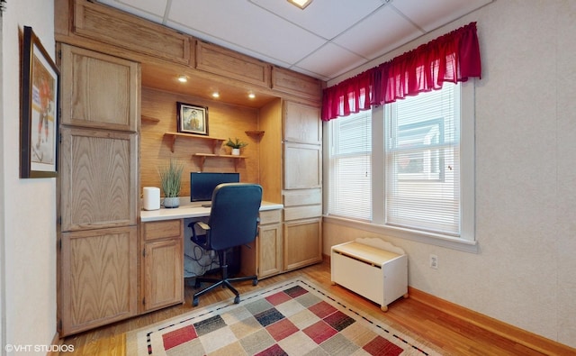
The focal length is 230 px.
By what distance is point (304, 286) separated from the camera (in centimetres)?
252

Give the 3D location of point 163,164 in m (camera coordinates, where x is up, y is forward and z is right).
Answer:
(0.15, 2.62, -1.42)

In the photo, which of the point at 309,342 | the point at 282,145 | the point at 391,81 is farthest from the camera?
the point at 282,145

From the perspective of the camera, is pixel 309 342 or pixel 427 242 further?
pixel 427 242

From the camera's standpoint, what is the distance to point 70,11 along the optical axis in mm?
1679

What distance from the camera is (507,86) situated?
1.71 m

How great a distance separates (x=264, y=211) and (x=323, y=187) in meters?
1.02

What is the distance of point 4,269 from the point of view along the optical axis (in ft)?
2.99

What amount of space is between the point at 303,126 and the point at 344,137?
551 mm

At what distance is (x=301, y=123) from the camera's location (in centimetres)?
300

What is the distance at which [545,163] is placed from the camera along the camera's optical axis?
5.08 ft

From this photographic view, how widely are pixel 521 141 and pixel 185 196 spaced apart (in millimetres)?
3125

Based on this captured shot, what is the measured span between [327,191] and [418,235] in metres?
1.28

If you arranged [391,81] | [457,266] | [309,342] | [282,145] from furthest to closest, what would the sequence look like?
[282,145]
[391,81]
[457,266]
[309,342]

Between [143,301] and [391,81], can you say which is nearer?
[143,301]

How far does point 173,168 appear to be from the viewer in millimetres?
2623

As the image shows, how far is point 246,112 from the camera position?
3203 millimetres

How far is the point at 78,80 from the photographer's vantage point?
5.63 feet

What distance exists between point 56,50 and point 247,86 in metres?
1.51

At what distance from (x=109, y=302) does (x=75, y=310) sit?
20cm

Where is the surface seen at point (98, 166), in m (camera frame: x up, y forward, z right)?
(0.09, 1.78, -1.47)

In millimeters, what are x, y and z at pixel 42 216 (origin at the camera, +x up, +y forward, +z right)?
(-233, 1384, -1478)

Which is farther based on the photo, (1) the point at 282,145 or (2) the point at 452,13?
(1) the point at 282,145
